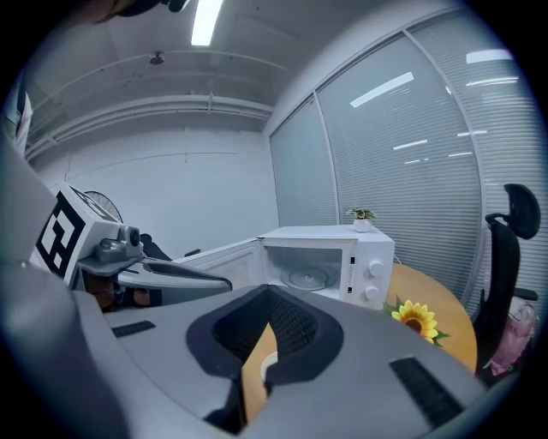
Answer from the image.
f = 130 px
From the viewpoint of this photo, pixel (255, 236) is 2.071 m away.
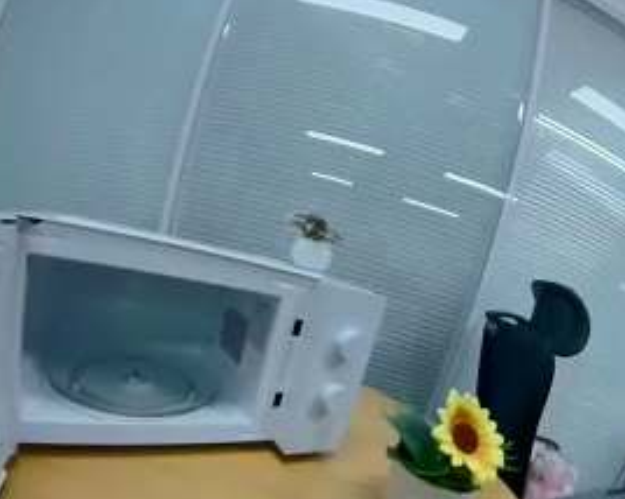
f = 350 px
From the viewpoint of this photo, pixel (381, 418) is 0.663 m away.
